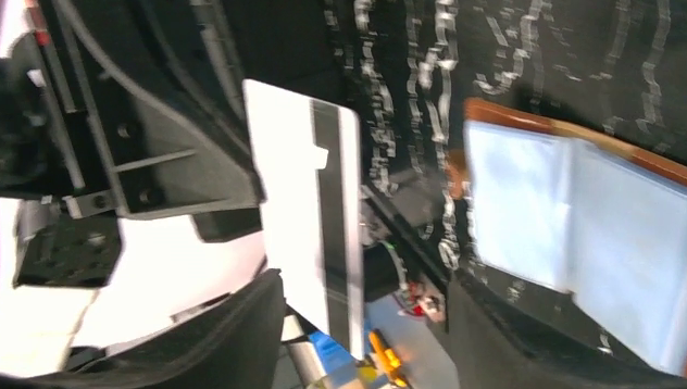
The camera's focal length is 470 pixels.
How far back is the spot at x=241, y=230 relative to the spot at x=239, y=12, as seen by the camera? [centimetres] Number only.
7.4
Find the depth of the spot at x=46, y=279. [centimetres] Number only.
31.3
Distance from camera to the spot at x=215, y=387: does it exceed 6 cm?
Yes
